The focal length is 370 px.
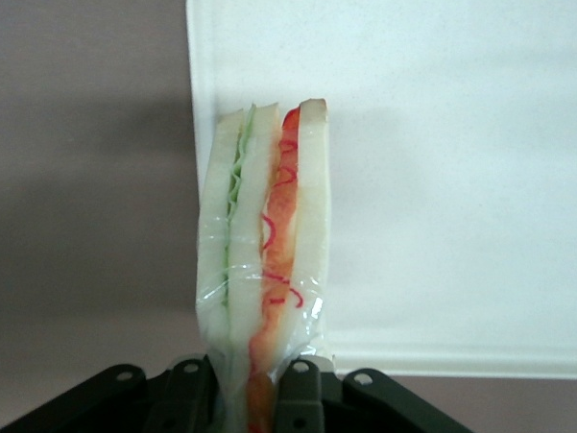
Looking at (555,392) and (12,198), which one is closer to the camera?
(12,198)

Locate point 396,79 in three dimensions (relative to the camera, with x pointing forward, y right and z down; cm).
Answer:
(20.7, 6.0, -7.7)

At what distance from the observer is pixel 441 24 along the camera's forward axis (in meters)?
0.197

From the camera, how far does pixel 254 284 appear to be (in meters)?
0.121

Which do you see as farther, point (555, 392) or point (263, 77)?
point (555, 392)

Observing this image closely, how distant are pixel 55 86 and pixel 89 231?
93 mm

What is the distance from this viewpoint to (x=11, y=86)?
0.717ft

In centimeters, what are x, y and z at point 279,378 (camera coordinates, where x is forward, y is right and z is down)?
(11.1, -0.3, 4.9)

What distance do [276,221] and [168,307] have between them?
0.585 ft

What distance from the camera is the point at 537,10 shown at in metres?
0.193

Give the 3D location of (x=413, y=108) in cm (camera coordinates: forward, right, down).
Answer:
(21.3, 7.1, -6.2)

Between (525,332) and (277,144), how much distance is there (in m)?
0.239

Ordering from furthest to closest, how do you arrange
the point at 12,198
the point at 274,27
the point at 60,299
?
the point at 60,299, the point at 12,198, the point at 274,27

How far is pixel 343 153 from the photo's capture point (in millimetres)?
223

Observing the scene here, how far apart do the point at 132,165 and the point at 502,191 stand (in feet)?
0.759

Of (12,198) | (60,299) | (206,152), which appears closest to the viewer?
(206,152)

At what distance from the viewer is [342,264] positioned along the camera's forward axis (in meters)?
0.250

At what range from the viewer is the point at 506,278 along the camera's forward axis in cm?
25.1

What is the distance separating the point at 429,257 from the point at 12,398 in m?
0.359

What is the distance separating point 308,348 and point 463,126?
16.4 cm

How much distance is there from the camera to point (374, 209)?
0.773 feet

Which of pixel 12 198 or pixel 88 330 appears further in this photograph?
pixel 88 330

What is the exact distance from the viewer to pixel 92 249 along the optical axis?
258 millimetres
